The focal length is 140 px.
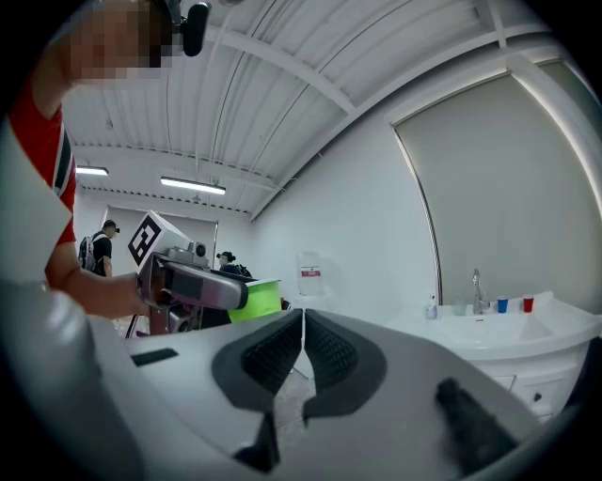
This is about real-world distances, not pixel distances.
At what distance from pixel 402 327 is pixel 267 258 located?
271.7 cm

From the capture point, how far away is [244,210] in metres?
4.094

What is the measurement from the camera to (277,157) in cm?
214.5

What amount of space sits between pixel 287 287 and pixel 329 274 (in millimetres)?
971

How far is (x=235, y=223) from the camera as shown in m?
4.053

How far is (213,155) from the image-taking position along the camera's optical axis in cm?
192.9

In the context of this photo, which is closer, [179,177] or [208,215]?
[179,177]

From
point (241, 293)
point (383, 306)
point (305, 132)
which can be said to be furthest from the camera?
point (305, 132)

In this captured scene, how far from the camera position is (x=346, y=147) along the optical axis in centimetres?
151.0

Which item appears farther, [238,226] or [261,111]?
[238,226]

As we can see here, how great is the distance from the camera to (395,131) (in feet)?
3.571

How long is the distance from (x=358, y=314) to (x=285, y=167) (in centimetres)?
248.4

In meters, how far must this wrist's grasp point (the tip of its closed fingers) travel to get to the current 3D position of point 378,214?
1.242

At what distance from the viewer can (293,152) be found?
2052 mm

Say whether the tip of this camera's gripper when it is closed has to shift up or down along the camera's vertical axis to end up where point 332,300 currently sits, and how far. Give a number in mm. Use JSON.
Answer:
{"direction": "down", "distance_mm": 579}

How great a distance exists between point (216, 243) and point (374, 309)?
402.7 cm

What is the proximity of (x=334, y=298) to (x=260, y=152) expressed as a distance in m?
2.323

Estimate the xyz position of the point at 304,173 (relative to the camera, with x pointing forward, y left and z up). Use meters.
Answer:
(2.248, -0.037, 1.122)

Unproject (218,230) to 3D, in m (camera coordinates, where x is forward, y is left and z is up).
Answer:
(3.764, 2.415, 0.276)

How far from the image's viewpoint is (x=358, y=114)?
1183 mm

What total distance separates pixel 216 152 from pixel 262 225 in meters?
2.064

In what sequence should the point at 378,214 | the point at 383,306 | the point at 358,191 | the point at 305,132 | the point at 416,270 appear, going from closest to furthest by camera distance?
the point at 416,270 < the point at 383,306 < the point at 378,214 < the point at 358,191 < the point at 305,132

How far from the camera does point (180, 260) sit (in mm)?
139

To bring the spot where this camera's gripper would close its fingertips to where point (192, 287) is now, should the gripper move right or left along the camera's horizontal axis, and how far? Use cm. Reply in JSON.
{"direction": "left", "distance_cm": 9.2}

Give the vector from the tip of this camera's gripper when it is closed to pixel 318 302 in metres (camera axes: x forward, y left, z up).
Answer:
(1.294, -0.177, -0.603)

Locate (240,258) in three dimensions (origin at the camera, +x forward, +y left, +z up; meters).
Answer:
(3.864, 1.771, -0.538)

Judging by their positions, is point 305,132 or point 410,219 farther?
point 305,132
